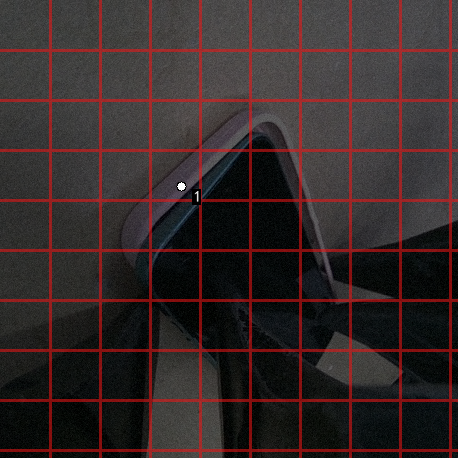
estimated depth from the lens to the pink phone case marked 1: 5 in
